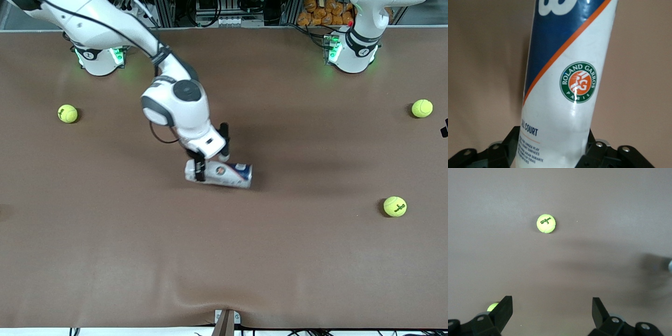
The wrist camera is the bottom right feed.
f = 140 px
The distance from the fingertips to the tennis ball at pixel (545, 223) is 355 mm.
